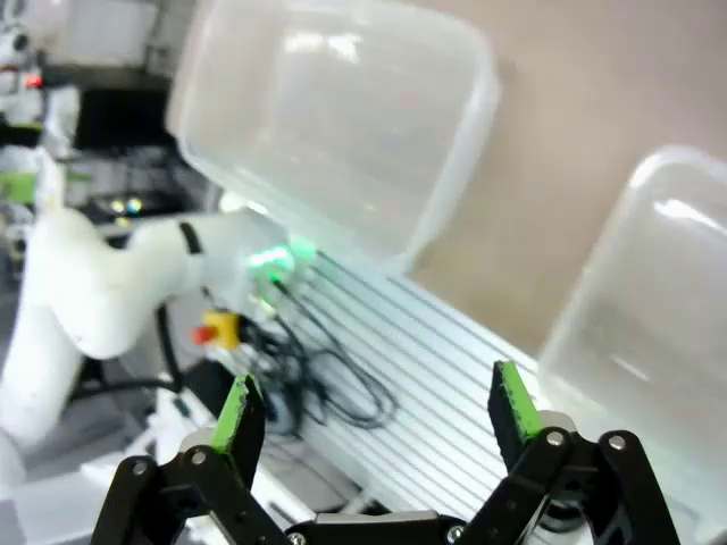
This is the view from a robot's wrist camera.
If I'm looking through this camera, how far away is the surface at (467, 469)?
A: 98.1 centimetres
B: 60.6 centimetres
B

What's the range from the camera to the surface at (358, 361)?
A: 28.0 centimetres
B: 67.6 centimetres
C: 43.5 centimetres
B

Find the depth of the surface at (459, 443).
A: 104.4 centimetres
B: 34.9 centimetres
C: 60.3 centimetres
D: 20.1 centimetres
C

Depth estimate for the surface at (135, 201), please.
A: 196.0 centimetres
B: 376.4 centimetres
A

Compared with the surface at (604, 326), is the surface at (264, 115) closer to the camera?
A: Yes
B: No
B

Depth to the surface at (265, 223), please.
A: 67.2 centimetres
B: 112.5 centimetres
A

